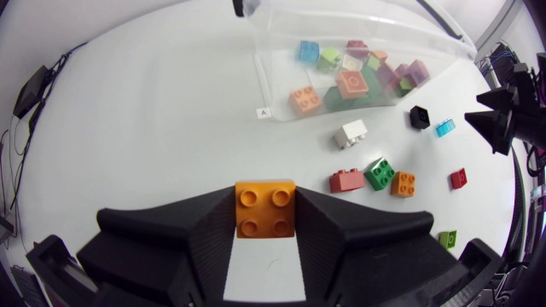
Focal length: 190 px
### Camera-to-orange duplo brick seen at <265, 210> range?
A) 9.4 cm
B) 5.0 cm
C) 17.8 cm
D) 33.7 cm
A

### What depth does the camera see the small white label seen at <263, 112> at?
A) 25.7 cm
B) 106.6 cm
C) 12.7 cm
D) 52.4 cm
A

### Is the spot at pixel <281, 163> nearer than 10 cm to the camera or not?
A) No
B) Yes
A

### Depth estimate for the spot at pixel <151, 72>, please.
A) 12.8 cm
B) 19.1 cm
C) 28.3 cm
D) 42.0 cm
C

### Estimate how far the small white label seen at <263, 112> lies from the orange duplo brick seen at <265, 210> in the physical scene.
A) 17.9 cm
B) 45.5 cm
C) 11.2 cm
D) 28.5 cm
A

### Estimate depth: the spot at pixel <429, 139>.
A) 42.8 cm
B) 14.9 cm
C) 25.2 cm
C

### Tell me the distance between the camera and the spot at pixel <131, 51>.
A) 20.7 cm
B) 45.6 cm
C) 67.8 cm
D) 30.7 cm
D

